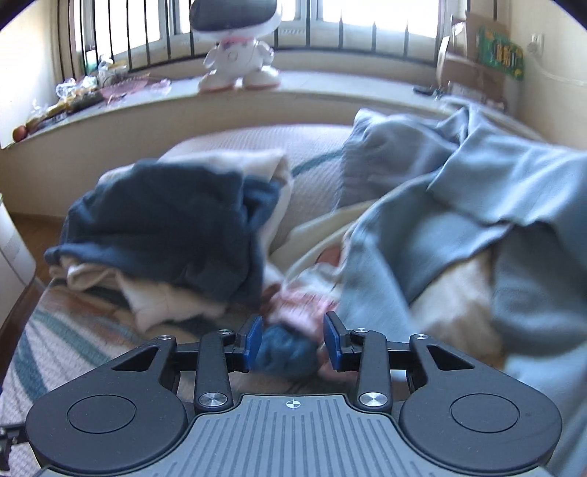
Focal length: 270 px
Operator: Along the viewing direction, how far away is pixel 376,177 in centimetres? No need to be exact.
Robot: ~27 cm
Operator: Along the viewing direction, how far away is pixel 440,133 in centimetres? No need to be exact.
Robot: ~32 cm
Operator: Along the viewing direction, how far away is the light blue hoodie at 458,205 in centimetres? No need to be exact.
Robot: ~22 cm
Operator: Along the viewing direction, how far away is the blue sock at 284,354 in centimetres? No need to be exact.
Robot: ~18 cm
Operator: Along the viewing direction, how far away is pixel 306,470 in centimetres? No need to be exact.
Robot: ~4 cm
